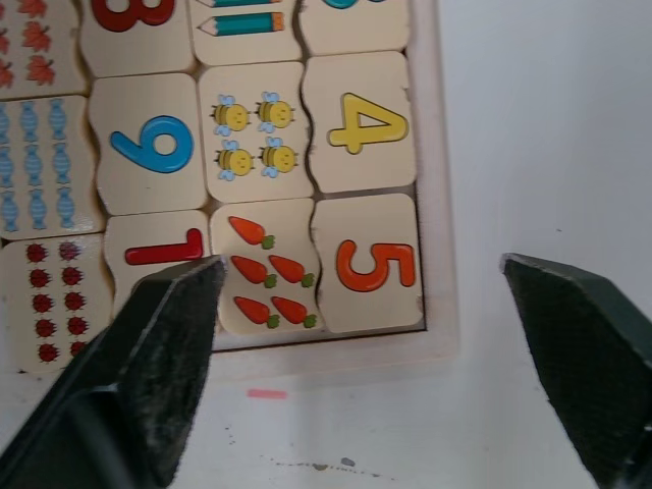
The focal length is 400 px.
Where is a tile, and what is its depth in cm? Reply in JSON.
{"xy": [365, 238], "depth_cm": 10.8}
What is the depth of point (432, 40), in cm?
10.5
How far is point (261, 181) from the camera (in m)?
0.10
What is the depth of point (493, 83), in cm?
10.7
